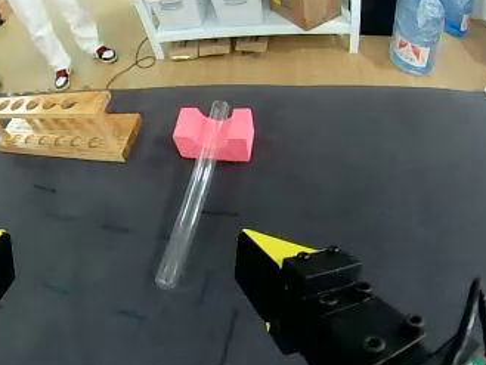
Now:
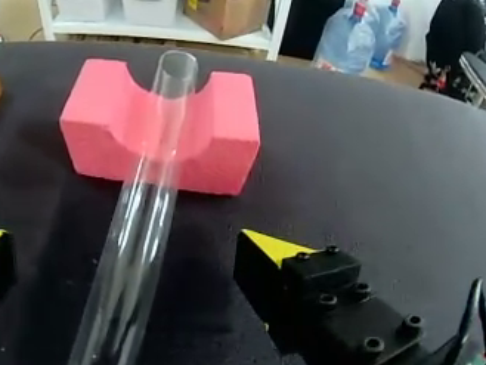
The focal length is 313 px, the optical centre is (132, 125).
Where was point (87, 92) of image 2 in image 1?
[183, 122]
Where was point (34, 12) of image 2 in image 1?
[138, 23]
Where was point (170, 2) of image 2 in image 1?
[255, 2]
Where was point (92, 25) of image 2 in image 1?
[192, 32]
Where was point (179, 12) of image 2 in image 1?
[266, 9]
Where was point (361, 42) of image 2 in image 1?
[429, 15]
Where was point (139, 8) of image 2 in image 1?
[230, 11]
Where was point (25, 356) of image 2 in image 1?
[161, 228]
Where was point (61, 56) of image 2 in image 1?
[170, 97]
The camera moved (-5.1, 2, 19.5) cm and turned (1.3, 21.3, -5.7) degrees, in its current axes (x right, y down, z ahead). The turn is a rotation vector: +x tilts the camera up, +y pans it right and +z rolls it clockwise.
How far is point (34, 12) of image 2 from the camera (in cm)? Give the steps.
In image 1: (138, 23)
Lens distortion: too large to triangulate
Estimated depth ~ 200.3 cm
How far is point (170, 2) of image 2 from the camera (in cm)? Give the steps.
In image 1: (255, 2)
Lens distortion: too large to triangulate
Estimated depth ~ 132.5 cm
